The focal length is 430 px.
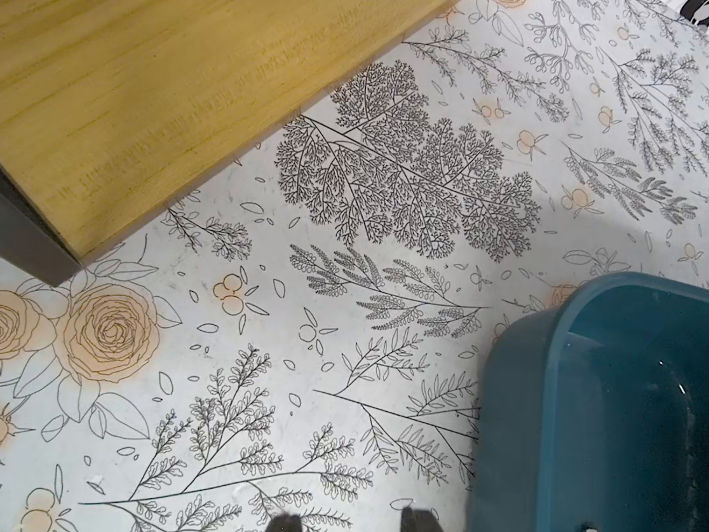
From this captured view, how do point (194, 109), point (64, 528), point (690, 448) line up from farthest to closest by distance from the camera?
point (690, 448) > point (194, 109) > point (64, 528)

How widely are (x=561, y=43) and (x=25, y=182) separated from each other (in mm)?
309

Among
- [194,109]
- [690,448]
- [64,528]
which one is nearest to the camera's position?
[64,528]

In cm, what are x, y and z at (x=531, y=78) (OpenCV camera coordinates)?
(10.9, -10.8, 27.4)

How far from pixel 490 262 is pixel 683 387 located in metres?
0.139

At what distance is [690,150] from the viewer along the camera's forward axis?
0.304 metres

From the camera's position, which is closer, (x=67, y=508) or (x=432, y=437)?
(x=67, y=508)

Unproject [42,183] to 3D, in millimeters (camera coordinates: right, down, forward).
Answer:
(-126, -31, 170)

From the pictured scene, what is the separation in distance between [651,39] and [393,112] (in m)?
0.215

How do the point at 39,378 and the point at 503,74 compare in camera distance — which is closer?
the point at 39,378

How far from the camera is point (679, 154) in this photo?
0.985 ft

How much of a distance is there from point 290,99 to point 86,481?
0.179 metres

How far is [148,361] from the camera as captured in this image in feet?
0.581

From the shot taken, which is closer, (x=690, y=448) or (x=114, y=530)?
(x=114, y=530)

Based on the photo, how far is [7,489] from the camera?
0.504ft

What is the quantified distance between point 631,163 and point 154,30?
11.29 inches

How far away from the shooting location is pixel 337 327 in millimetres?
205

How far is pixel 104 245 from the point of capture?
175 millimetres

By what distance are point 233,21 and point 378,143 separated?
89 mm

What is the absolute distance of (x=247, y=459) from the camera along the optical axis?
18.1 cm

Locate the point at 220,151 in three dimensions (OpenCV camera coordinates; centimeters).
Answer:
(-6.1, -4.8, 19.5)

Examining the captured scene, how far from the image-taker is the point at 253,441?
183 millimetres

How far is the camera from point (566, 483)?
22.1 cm
